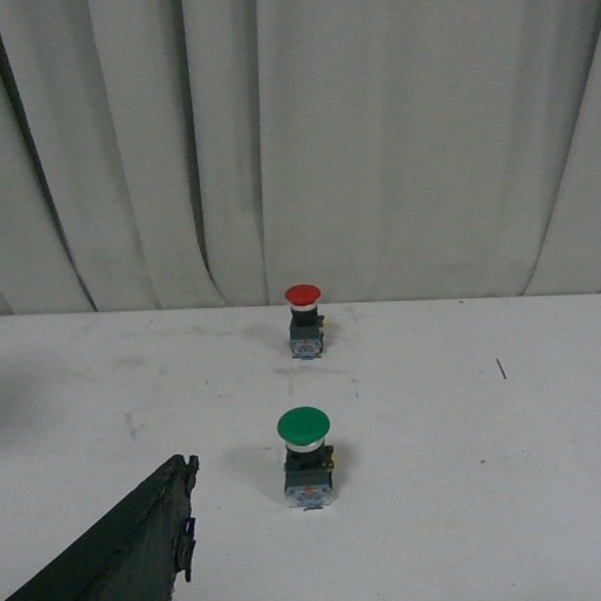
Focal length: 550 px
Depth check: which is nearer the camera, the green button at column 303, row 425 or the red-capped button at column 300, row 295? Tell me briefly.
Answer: Looks like the green button.
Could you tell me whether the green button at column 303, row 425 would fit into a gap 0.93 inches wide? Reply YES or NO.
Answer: NO.
